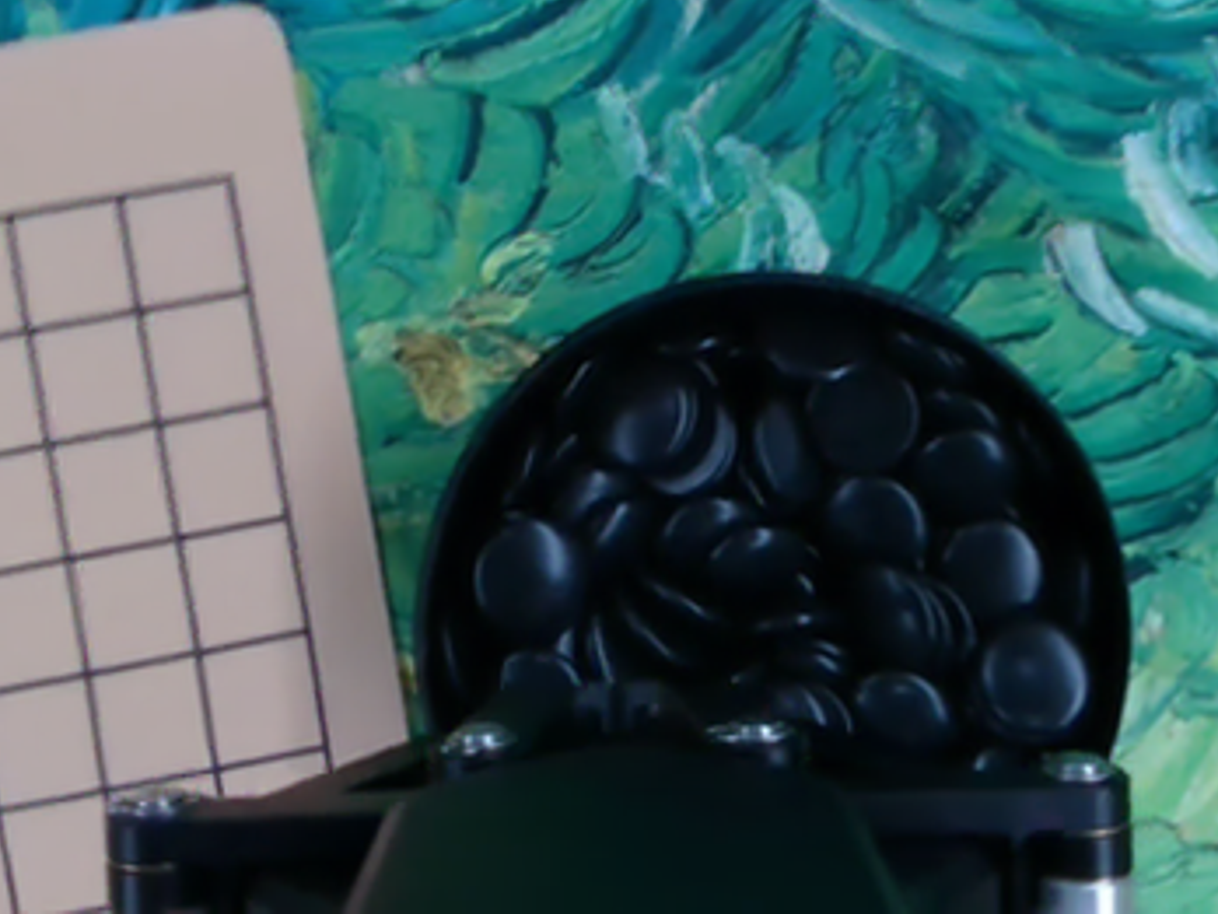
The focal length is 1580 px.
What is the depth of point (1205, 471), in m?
0.335
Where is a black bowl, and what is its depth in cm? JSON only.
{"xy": [775, 516], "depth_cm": 29.9}
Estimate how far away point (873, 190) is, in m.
0.334
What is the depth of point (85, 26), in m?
0.331
